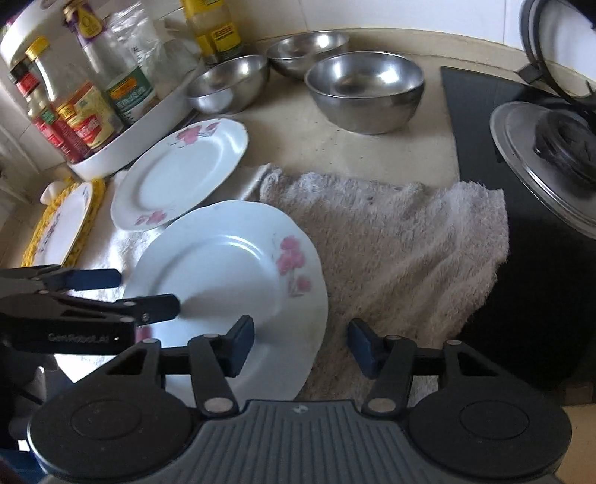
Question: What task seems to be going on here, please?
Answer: Handling or drying dishes

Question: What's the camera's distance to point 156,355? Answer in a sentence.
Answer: Seen from the camera, point 156,355 lies at a depth of 74 mm.

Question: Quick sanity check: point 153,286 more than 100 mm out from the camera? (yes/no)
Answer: Yes

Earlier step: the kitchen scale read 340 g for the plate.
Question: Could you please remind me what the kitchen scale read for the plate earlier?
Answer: The kitchen scale read 340 g for the plate.

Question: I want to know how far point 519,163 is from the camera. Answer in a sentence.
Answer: From the lens, point 519,163 is about 185 mm away.

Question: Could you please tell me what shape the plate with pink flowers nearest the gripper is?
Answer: Round

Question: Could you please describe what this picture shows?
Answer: A black gripper is in front of a kitchen counter with floral white plates, metal bowls, a pale towel, a rack of bottles and a black cooktop with a lid on it.

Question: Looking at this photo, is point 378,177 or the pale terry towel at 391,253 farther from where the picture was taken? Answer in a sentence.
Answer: Checking point 378,177 against the pale terry towel at 391,253, the farther from the camera turns out to be point 378,177.

